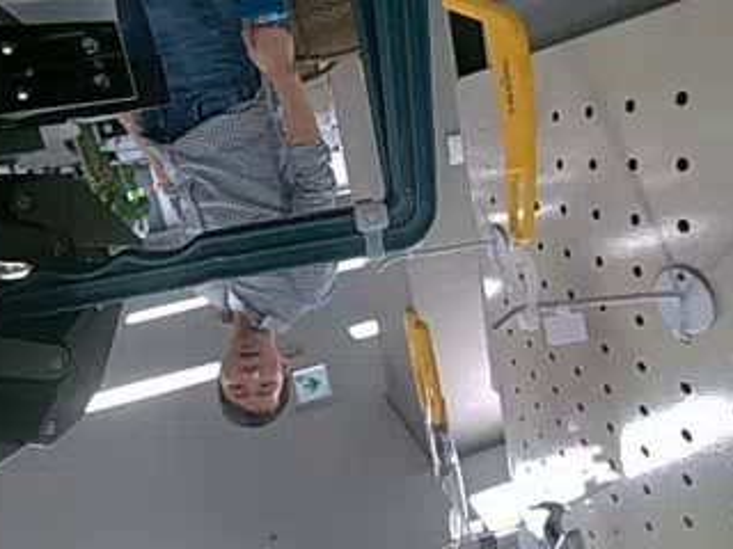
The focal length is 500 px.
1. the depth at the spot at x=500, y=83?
Roughly 0.21 meters.
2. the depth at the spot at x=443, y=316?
Roughly 2.46 meters.
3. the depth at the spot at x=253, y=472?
Roughly 3.02 meters.
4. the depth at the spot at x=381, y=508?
Roughly 2.88 meters.
